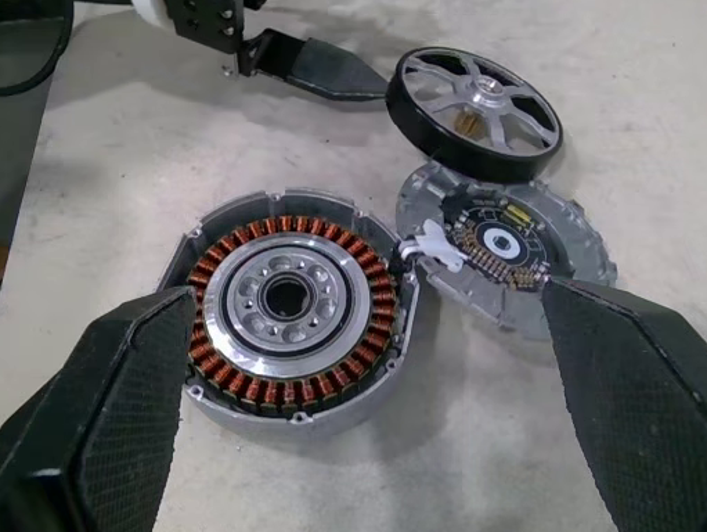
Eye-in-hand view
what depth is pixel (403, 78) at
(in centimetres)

about 24.5cm

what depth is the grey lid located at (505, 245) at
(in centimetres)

about 22.0cm

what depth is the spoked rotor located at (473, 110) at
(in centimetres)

about 24.3cm

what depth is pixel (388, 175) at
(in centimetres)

about 25.8cm

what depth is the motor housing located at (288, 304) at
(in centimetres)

about 19.2cm

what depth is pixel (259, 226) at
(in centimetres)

about 20.8cm

